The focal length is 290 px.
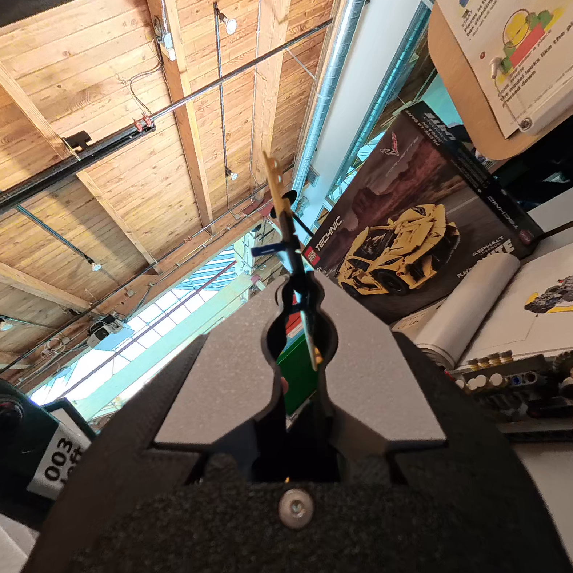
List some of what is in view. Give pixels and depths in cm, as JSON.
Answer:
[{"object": "partly built chassis", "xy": [557, 384], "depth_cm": 15.9}, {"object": "open booklet", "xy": [557, 309], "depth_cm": 23.6}]

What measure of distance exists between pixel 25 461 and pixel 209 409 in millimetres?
159

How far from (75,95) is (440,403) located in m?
3.494

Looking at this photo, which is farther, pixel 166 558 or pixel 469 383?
pixel 469 383

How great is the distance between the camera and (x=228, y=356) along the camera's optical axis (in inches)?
3.38

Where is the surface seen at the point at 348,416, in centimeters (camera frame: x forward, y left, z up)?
(6.6, -1.5, -3.1)

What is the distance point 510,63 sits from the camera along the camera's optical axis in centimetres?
33.1

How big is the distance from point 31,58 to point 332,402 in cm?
323.5

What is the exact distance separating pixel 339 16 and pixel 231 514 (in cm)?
407.1

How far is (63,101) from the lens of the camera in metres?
2.606

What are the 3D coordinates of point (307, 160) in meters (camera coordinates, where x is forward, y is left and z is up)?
(4.924, -0.373, 2.016)

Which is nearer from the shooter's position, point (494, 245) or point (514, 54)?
point (514, 54)

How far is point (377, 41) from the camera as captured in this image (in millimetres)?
3710

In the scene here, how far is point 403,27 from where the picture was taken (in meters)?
3.433

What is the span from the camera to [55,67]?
94.53 inches

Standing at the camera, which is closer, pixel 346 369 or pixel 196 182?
pixel 346 369

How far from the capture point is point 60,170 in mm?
2543

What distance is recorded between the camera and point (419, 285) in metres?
0.524
